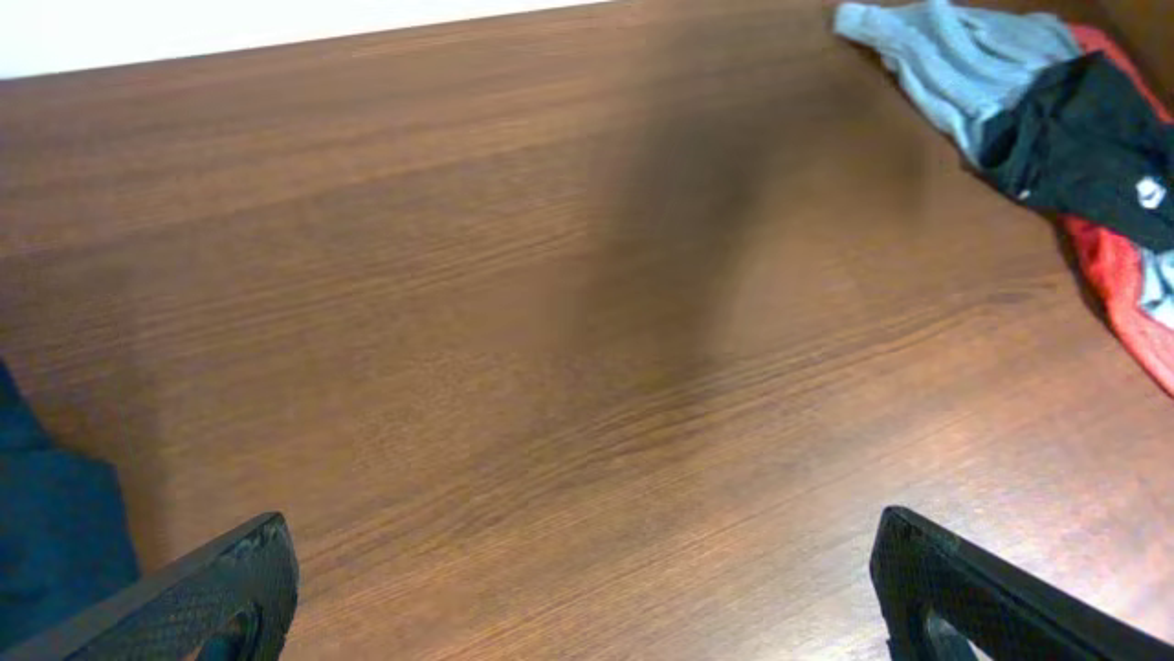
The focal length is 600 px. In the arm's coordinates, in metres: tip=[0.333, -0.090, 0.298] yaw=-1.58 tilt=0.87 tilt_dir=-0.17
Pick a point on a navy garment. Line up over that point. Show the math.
Navy garment: at (66, 551)
Going straight down, the gripper lands at: (490, 572)
Gap right in the picture ~ -0.210 m
Gap up in the picture ~ 0.005 m
Picture right, in the arm's axes = (cos(yaw), sin(yaw)) = (cos(-1.58), sin(-1.58)) = (-0.009, -1.000)
Picture up, in the arm's axes = (-sin(yaw), cos(yaw)) = (1.000, -0.009)
Move = gap right * picture right + gap up * picture up = -0.210 * (-0.009, -1.000) + 0.005 * (1.000, -0.009) = (0.007, 0.210) m
Goal = tip + move = (0.333, -0.090) + (0.007, 0.210) = (0.340, 0.120) m
Distance to move = sqrt(0.007**2 + 0.210**2) = 0.210 m
Lined up before the move (within 0.02 m)? 0.210 >= 0.02, so no
